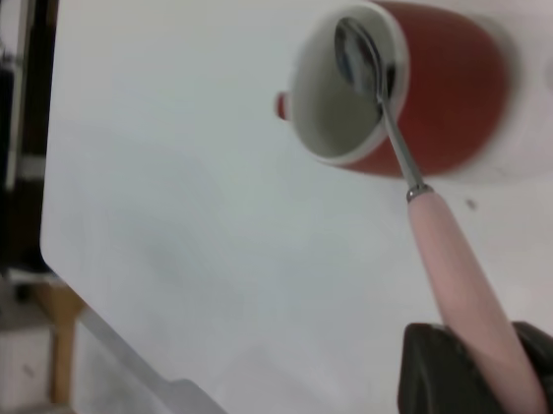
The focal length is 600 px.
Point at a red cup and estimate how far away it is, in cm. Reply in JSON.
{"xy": [449, 83], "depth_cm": 27.2}
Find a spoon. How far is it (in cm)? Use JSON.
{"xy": [468, 306], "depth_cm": 11.5}
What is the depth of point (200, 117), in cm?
54.1
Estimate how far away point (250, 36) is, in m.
0.480
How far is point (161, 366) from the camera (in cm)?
61.5
